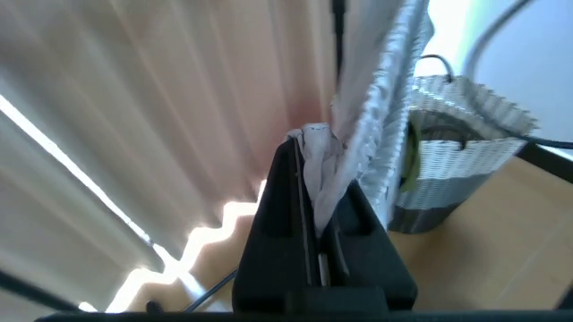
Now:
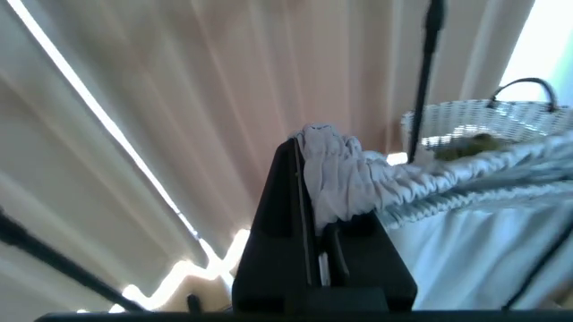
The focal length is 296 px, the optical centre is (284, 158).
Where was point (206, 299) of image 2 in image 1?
[166, 304]
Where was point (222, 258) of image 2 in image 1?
[178, 259]
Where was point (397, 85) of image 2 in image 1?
[324, 71]
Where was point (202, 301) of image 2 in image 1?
[162, 307]
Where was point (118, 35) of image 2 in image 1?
[30, 36]
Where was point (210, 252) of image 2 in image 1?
[166, 255]
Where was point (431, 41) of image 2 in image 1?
[339, 25]
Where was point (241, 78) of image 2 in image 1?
[172, 74]
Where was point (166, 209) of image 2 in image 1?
[110, 216]
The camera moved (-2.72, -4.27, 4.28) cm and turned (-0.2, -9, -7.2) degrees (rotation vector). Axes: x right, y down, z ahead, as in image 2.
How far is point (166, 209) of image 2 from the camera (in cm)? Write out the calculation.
Same point in image 1: (110, 216)
Lens distortion: small
Corrected for the turn = (110, 216) rotated by (0.2, 9, 7.2) degrees = (162, 193)
Shift in y = 193 - 209 = -16 px
Pixels from centre = 193 - 158 = 35 px
Depth = (focal length · move down - pixels from centre · move ahead) / shift = (296 · (-4.27) - 35 · 4.28) / (-16) = (-1263.92 - 149.8) / (-16) = -1413.72 / (-16) = 88.4 cm
